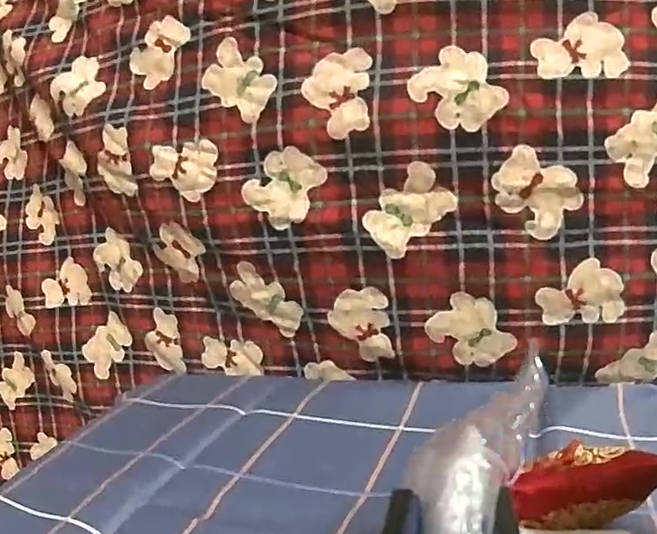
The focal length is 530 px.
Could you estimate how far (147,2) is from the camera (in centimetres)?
46.4

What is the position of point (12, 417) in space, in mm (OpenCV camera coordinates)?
(-475, 183, 643)

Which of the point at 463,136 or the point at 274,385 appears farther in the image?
the point at 274,385

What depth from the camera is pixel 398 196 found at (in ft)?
1.39

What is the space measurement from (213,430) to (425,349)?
19.6 cm

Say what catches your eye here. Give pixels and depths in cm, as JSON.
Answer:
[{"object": "red plaid bear-print quilt", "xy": [466, 89], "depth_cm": 38.3}, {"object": "blue checked bedcover", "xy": [193, 473], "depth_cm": 33.5}]

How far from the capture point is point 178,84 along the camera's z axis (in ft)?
1.53

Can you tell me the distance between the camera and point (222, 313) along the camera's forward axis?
0.53 metres

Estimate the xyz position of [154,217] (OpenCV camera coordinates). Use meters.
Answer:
(-0.176, -0.054, 0.505)

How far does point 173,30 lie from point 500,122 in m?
0.32

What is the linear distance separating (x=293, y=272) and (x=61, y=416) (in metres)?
0.41

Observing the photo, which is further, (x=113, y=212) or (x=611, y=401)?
(x=113, y=212)

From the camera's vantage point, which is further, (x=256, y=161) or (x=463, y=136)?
(x=256, y=161)

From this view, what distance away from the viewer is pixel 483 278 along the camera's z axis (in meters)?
0.41

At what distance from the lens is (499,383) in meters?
0.43

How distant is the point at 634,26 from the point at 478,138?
162 mm

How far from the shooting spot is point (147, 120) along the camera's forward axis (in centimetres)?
48.0

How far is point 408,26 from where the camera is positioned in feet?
1.29
